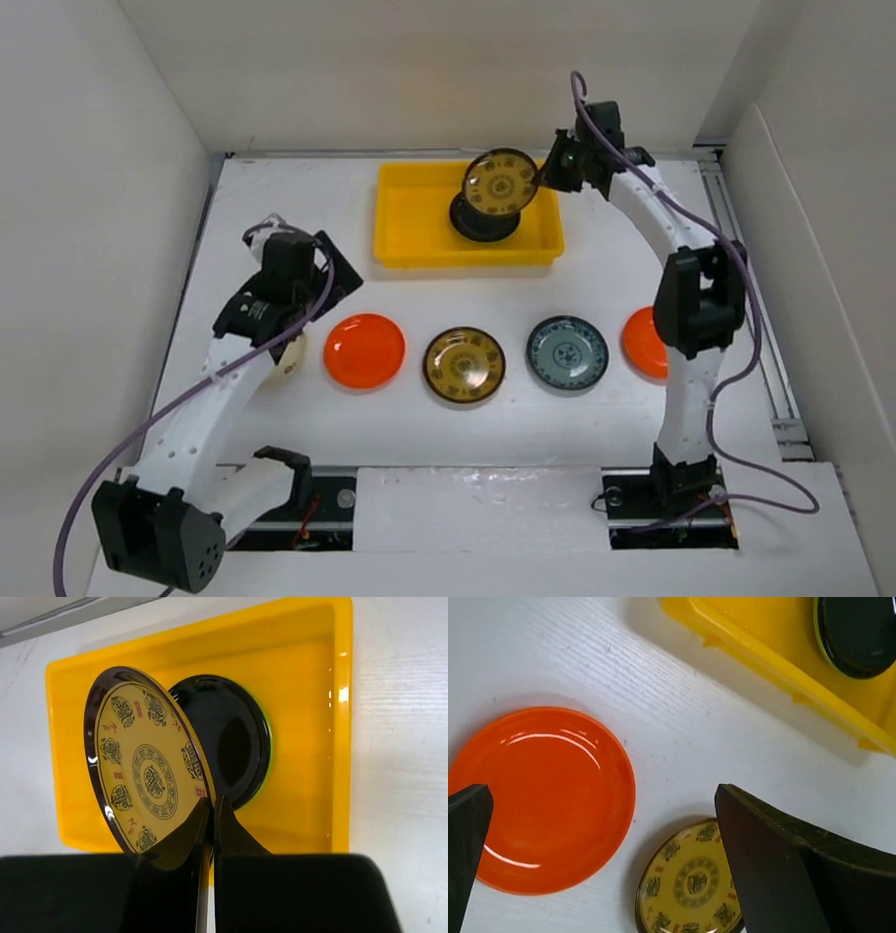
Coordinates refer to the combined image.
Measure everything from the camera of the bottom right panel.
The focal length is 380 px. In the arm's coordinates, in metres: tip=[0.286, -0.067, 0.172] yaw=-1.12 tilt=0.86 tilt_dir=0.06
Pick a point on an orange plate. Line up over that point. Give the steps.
Orange plate: pixel (541, 798)
Where the gripper would land: (526, 751)
Gap right in the image ≈ 0.012 m
Gap up in the image ≈ -0.040 m
Image right, in the arm's axes = (cos(yaw), sin(yaw)) = (cos(-1.12), sin(-1.12)) = (0.436, -0.900)
Image up, in the arm's axes = (-sin(yaw), cos(yaw)) = (0.900, 0.436)
Move = gap right * image right + gap up * image up = 0.012 * (0.436, -0.900) + (-0.040) * (0.900, 0.436) = (-0.031, -0.028) m
Goal = tip + move = (0.286, -0.067) + (-0.031, -0.028) = (0.255, -0.095) m
Distance to move = sqrt((-0.031)^2 + (-0.028)^2) = 0.042 m
Lined up already (within 0.02 m)? 0.042 >= 0.02, so no
